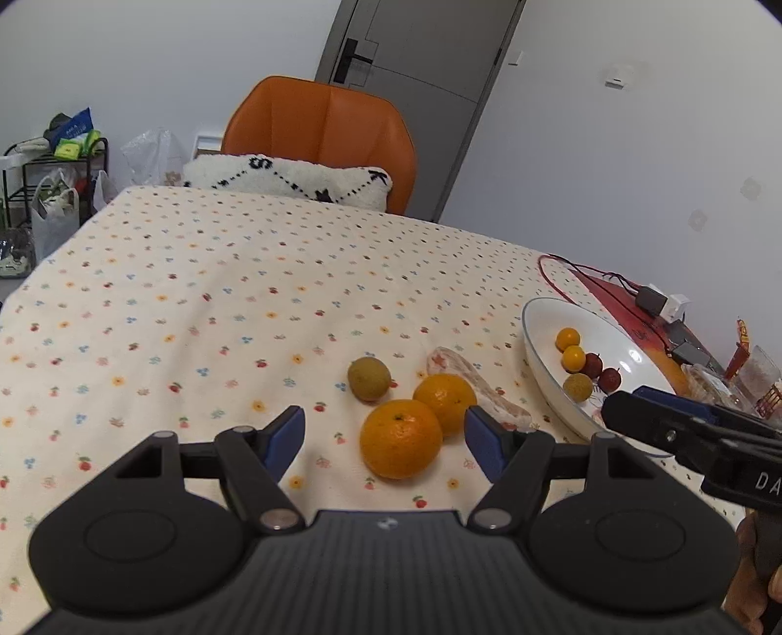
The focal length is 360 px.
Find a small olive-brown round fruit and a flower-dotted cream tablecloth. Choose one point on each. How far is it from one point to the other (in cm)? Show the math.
Small olive-brown round fruit: pixel (369, 379), depth ≈ 21.5 cm
Flower-dotted cream tablecloth: pixel (196, 303), depth ≈ 23.9 cm
Offset in the image plane ≈ 13.7 cm
Depth offset = 23.9 - 21.5 = 2.4 cm
Total distance = sqrt(offset in the image plane^2 + depth offset^2) = sqrt(13.7^2 + 2.4^2) = 13.9 cm
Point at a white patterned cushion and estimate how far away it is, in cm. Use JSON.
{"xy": [289, 183], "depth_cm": 69.5}
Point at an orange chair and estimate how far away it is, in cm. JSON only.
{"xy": [323, 122], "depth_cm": 79.4}
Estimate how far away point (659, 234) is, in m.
0.821
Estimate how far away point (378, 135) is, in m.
0.826
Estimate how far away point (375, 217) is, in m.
0.489
